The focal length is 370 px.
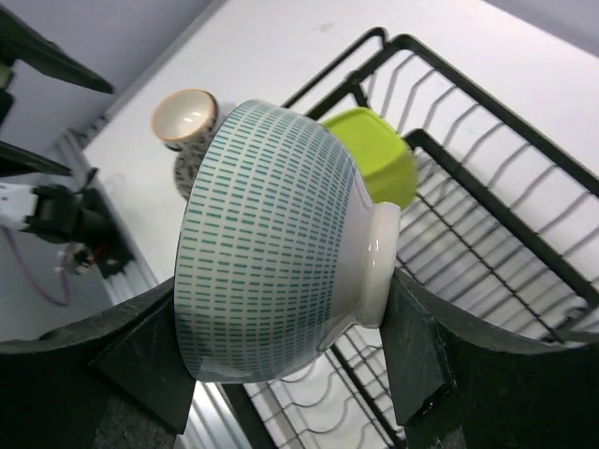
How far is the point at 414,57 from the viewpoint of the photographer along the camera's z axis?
581 mm

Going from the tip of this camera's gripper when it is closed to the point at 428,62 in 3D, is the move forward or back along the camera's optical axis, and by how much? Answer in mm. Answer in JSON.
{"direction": "forward", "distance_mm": 152}

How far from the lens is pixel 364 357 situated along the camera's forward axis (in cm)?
46.4

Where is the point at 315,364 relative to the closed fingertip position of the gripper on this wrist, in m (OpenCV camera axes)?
(0.017, 0.167, 0.331)

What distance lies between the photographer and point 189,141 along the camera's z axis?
0.59 m

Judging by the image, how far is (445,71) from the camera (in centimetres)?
29.1

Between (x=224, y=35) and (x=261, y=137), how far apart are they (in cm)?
75.5

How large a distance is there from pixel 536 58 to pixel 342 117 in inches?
15.66

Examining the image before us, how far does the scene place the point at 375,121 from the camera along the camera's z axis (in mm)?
289

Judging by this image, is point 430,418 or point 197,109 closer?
point 430,418

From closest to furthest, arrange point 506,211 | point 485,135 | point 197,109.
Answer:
point 506,211 → point 485,135 → point 197,109

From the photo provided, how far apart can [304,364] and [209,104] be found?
1.914 ft

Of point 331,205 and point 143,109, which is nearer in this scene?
point 331,205

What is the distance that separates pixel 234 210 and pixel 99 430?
0.185 feet

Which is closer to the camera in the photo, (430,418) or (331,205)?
(430,418)

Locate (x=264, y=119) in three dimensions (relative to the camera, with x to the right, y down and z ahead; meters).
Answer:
(-0.013, -0.032, 0.116)

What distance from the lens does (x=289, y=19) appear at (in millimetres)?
700

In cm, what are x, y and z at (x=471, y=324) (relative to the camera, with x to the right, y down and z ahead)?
(3.7, 2.3, 8.3)

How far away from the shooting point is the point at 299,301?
0.10m

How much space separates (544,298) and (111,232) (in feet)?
2.29

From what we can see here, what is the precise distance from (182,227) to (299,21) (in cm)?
70.4

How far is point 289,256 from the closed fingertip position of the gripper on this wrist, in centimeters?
4.8

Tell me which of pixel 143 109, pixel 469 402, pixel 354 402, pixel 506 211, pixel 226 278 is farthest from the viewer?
pixel 143 109

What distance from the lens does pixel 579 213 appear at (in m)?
0.44

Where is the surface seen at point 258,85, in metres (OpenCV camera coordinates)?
(-0.089, -0.253, 0.679)

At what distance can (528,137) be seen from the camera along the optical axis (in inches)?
10.19

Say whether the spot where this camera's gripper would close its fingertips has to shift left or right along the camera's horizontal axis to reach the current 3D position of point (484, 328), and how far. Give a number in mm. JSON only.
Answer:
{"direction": "right", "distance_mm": 44}
